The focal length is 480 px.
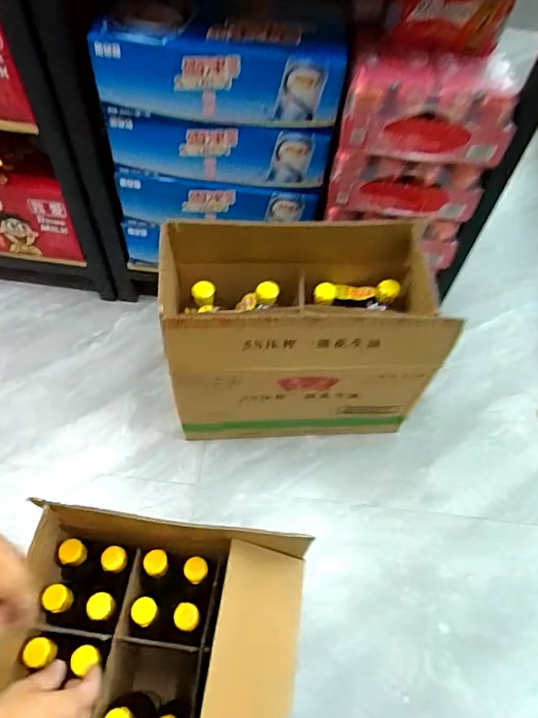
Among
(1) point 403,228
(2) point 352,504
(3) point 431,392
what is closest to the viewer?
(1) point 403,228

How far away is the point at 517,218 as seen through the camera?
147.7cm

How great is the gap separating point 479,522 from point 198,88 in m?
0.958

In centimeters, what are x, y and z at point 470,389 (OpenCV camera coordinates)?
(48.1, 7.2, 115.4)

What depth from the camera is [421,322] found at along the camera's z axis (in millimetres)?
764

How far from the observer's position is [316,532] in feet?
3.159

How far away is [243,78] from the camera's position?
764 millimetres

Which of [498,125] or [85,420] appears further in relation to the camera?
[85,420]

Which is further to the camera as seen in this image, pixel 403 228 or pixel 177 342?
pixel 403 228

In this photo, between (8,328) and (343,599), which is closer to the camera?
(343,599)

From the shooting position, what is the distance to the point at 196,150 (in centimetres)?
88.1

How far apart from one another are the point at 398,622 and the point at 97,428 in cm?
71.3

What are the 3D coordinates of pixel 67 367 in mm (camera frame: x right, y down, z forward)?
(-475, 19, 1140)

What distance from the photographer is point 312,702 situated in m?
0.799

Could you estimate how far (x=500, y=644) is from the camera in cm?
86.3

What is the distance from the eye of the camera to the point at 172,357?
0.807 m

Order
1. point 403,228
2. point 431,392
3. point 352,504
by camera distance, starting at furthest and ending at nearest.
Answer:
1. point 431,392
2. point 352,504
3. point 403,228

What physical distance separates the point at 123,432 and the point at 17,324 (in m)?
0.418

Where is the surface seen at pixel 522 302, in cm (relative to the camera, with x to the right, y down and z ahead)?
(67.6, -15.1, 129.2)

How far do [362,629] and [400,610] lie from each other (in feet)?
0.261

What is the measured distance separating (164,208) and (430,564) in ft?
2.898

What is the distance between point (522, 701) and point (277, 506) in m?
0.524

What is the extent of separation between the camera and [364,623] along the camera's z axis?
2.872 ft
